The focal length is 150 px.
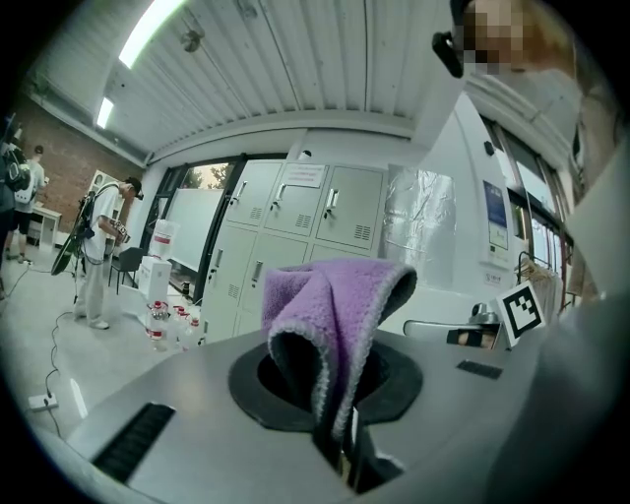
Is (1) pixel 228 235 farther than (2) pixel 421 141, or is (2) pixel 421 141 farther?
(2) pixel 421 141

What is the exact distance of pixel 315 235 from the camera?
27.63 inches

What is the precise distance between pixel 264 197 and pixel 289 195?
15.7 centimetres

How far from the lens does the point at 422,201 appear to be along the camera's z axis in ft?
2.31

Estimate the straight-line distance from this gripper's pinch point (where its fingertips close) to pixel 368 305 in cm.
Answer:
6.3

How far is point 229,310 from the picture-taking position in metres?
0.72

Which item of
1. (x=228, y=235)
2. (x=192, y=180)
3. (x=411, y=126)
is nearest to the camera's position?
(x=228, y=235)

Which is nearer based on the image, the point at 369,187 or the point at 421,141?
the point at 369,187

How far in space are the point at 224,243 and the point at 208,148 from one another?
90.71 inches

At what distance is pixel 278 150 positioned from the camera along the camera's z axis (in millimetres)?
1718

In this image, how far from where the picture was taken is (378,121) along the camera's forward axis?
1.15 metres

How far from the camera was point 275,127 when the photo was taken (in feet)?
4.68

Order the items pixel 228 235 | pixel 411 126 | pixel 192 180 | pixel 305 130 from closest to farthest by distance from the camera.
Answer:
pixel 228 235, pixel 411 126, pixel 305 130, pixel 192 180

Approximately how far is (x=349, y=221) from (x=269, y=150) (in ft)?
5.95

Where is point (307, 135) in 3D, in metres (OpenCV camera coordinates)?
(-0.110, -1.275, 1.400)

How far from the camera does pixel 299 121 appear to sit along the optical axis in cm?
131.4

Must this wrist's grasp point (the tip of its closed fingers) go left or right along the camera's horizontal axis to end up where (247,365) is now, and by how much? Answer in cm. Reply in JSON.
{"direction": "left", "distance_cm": 3.7}

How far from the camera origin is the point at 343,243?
2.208ft

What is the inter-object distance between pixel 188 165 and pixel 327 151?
3011 millimetres

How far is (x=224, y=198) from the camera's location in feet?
5.90

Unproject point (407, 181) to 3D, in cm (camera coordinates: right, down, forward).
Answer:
(51.3, -39.7, 73.5)

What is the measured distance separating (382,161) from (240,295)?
59.78 inches

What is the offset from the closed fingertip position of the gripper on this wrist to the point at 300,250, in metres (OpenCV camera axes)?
(-0.088, -0.053, 0.592)

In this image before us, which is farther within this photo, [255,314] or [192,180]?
[192,180]

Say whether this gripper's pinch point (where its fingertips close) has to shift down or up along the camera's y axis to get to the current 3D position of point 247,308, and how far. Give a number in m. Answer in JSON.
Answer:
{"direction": "down", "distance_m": 0.249}

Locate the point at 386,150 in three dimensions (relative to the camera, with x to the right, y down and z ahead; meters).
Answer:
(0.662, -0.970, 1.199)

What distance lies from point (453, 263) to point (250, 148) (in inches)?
99.29
